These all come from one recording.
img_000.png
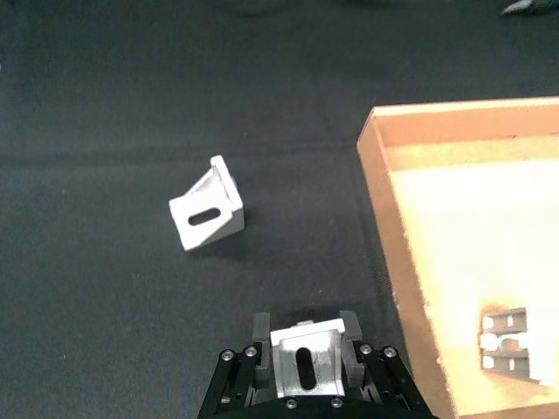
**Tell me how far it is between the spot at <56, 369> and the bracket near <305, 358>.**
142 mm

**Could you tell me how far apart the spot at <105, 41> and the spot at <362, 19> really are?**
225 mm

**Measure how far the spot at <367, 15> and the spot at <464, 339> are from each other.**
282 mm

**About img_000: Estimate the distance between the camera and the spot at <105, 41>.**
280 mm

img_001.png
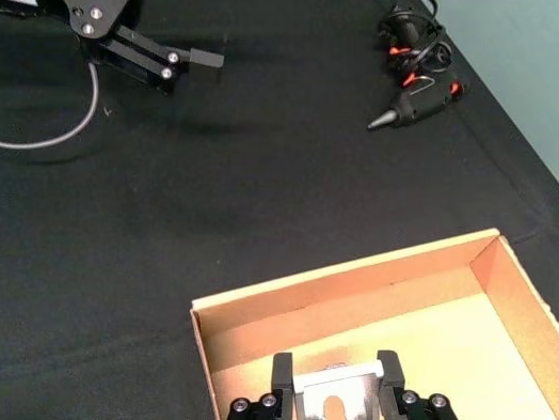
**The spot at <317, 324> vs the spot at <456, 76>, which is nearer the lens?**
the spot at <317, 324>

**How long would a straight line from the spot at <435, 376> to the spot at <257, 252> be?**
137 mm

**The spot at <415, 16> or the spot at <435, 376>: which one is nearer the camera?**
the spot at <435, 376>

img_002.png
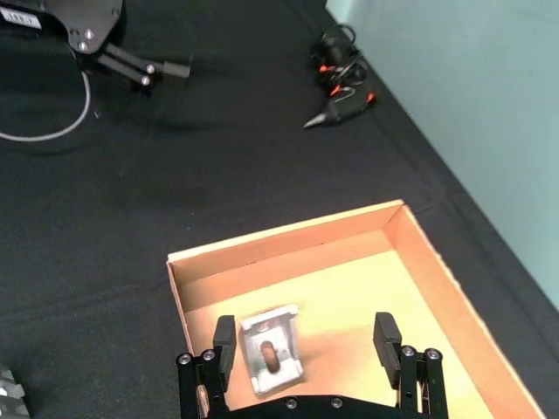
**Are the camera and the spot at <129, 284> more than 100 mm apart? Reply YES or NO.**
YES

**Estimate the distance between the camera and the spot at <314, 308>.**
269 mm

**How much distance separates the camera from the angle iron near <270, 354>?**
226 mm

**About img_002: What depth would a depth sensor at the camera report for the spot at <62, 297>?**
231 mm

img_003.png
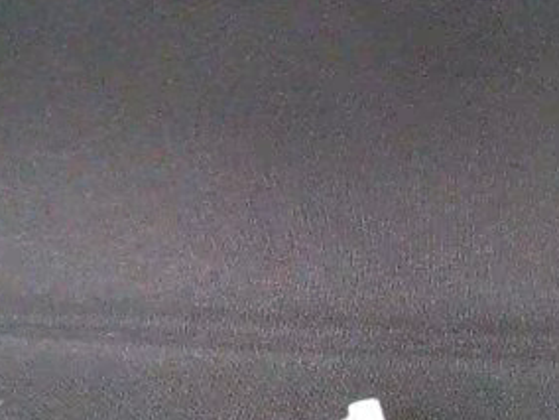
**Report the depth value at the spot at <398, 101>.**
267 mm

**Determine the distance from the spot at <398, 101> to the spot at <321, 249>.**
63 mm

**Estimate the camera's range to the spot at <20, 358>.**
232 mm

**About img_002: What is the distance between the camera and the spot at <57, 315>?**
224 mm

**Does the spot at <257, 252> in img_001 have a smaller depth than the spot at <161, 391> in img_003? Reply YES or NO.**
NO

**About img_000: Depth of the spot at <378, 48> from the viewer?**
302 mm

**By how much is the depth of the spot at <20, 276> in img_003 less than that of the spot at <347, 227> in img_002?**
49 mm

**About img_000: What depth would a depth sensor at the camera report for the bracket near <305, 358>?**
152 mm

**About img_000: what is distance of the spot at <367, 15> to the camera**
316 mm

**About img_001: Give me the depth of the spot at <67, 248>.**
261 mm

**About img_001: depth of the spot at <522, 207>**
337 mm

